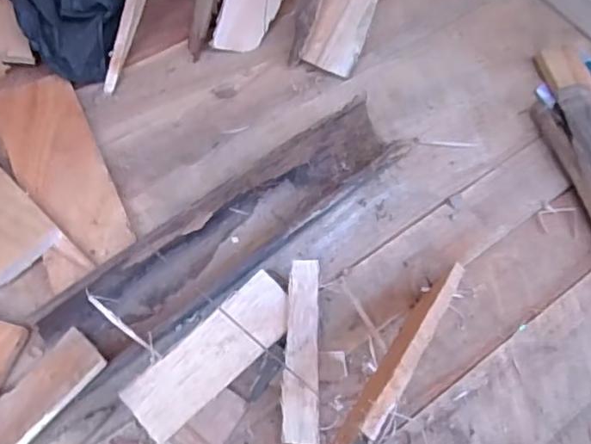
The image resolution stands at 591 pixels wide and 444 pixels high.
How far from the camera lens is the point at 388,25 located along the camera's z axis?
0.85 metres

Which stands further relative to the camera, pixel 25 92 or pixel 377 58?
pixel 377 58

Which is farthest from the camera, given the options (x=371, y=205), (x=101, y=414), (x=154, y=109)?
(x=154, y=109)

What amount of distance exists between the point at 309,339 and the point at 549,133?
0.40m

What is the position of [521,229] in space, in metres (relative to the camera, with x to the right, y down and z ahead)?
(0.258, 0.008, 0.691)

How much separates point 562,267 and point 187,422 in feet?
1.40

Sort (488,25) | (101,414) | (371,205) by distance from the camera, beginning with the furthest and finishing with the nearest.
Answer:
1. (488,25)
2. (371,205)
3. (101,414)

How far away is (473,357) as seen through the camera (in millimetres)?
610

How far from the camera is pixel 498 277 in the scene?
2.164 ft

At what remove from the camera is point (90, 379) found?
1.753 feet

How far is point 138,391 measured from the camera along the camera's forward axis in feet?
1.79

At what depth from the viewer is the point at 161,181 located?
718mm

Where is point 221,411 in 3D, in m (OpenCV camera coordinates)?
(-0.069, 0.177, 0.568)

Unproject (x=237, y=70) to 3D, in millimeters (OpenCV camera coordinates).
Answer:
(-76, -201, 807)

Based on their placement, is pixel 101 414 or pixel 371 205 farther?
pixel 371 205

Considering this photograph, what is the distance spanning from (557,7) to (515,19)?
6.1cm

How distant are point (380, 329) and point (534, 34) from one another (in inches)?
20.56

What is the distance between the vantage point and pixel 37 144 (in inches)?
27.74

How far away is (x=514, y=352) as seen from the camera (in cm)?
61.1

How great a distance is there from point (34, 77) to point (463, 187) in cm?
54.6

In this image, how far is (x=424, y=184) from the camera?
0.72 meters

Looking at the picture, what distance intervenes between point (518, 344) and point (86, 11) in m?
0.62

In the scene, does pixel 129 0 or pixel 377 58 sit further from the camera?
pixel 377 58
